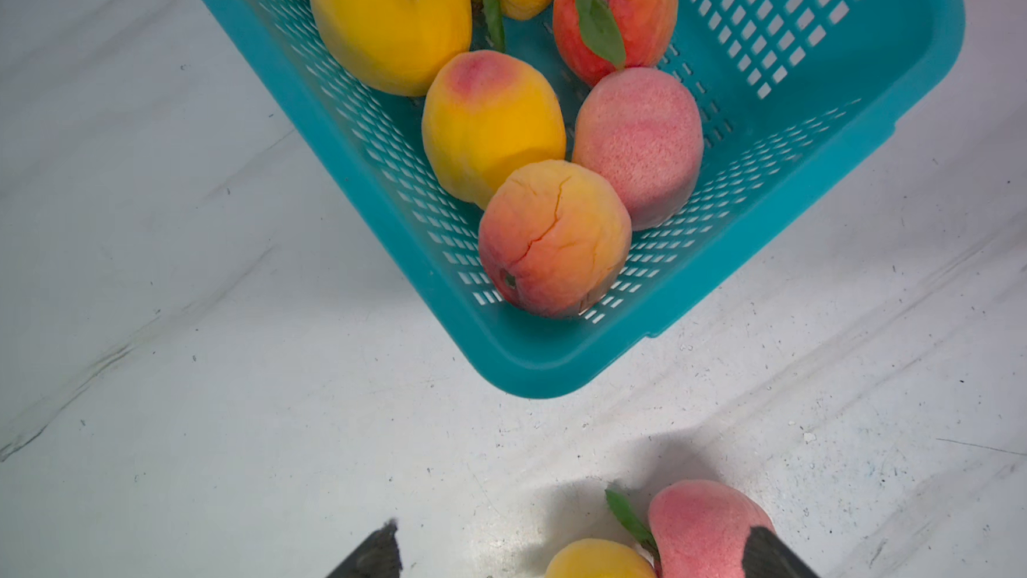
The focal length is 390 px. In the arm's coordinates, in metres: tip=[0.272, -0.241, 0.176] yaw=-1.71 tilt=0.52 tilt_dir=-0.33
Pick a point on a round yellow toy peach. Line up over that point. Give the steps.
Round yellow toy peach: pixel (491, 110)
Going straight down, the gripper lands at: (530, 414)
Offset right in the image ≈ -0.022 m
Offset up in the image ≈ 0.146 m
Image right, in the arm's axes = (cos(yaw), sin(yaw)) = (cos(-1.71), sin(-1.71)) = (-0.139, -0.990)
Image up, in the arm's axes = (-sin(yaw), cos(yaw)) = (0.990, -0.139)
Move = offset right · image right + offset up · image up = -0.022 · (-0.139, -0.990) + 0.146 · (0.990, -0.139) = (0.148, 0.001) m
New position = tip + move = (0.272, -0.241) + (0.148, 0.001) = (0.420, -0.240) m
Distance to move = √(0.148² + 0.001²) = 0.148 m
Lined up before the move (within 0.02 m)? 0.148 ≥ 0.02, so no
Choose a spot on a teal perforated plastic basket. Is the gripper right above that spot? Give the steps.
Teal perforated plastic basket: pixel (806, 56)
Going straight down, the gripper lands at: (530, 414)
Offset right in the image ≈ 0.155 m
Offset up in the image ≈ 0.197 m
Image right, in the arm's axes = (cos(yaw), sin(yaw)) = (cos(-1.71), sin(-1.71)) = (-0.139, -0.990)
Image up, in the arm's axes = (-sin(yaw), cos(yaw)) = (0.990, -0.139)
Move = offset right · image right + offset up · image up = 0.155 · (-0.139, -0.990) + 0.197 · (0.990, -0.139) = (0.173, -0.181) m
New position = tip + move = (0.272, -0.241) + (0.173, -0.181) = (0.445, -0.422) m
Distance to move = √(0.173² + (-0.181)²) = 0.250 m
Lined up (within 0.02 m)? 0.250 ≥ 0.02, so no
